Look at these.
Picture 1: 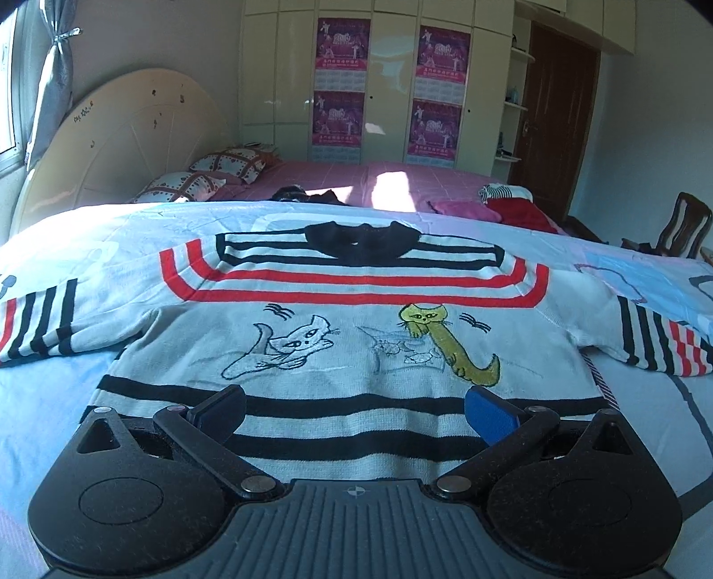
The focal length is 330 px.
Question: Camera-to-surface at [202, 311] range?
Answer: 1 foot

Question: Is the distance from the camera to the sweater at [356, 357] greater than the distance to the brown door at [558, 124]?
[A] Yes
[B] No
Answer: [B]

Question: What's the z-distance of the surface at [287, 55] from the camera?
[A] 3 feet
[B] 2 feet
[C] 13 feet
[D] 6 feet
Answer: [D]

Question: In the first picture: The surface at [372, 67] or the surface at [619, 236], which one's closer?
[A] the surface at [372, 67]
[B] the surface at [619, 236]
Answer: [A]

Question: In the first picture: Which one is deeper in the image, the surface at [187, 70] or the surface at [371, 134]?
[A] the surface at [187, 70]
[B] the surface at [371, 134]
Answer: [B]

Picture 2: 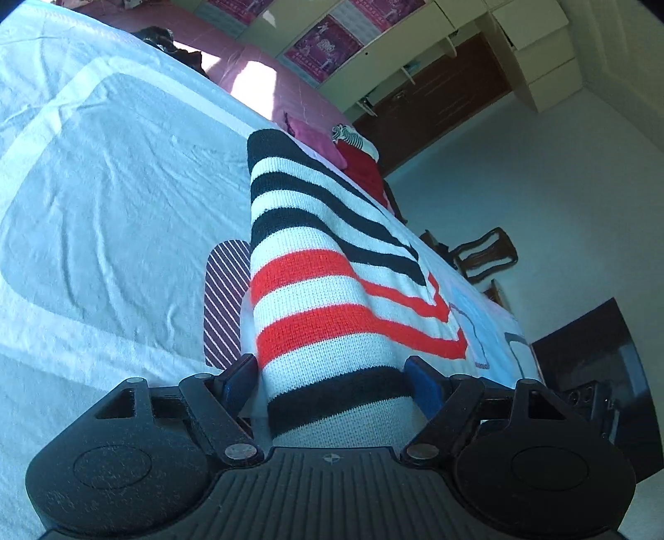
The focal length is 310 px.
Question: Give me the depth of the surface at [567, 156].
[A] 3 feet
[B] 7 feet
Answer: [B]

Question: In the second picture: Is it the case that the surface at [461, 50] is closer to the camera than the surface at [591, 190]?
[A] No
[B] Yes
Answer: [A]

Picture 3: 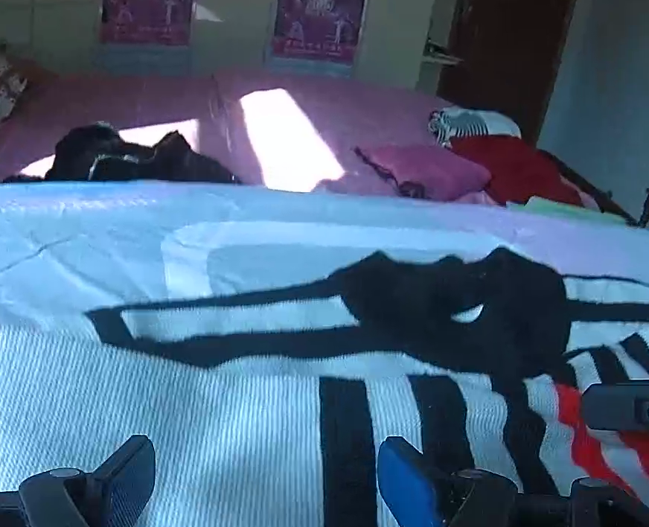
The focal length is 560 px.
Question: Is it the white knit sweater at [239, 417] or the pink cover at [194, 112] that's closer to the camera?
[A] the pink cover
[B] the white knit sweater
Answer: [B]

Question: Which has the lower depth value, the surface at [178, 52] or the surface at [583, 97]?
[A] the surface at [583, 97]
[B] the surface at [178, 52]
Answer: [B]

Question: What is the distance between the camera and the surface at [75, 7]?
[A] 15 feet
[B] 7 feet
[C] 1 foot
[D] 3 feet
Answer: [B]

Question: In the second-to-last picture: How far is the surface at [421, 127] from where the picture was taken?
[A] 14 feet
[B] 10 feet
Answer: [B]

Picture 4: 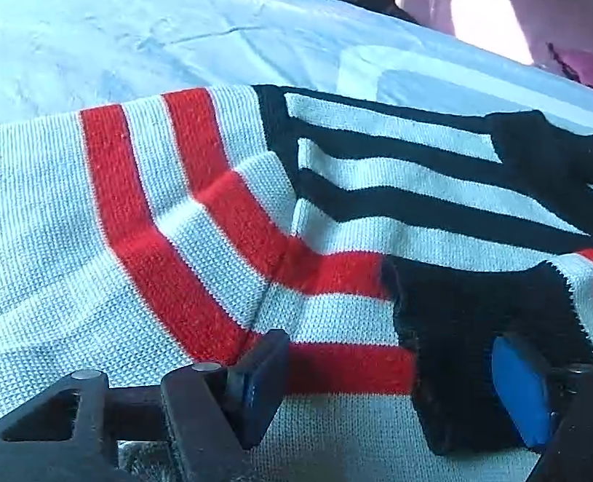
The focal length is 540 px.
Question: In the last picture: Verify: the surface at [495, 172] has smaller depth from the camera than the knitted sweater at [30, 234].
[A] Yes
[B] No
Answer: [B]

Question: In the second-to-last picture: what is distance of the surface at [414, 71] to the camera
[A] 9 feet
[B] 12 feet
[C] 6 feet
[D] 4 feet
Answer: [A]

